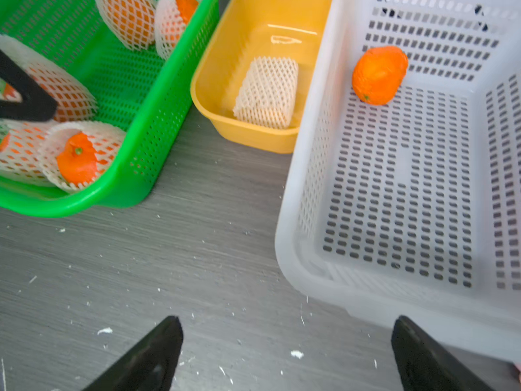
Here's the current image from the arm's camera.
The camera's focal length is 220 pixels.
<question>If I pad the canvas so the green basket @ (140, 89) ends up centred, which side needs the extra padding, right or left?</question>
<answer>Left</answer>
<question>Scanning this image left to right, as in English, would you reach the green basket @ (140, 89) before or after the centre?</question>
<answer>Before</answer>
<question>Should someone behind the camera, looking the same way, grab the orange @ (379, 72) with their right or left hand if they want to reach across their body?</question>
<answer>Left</answer>
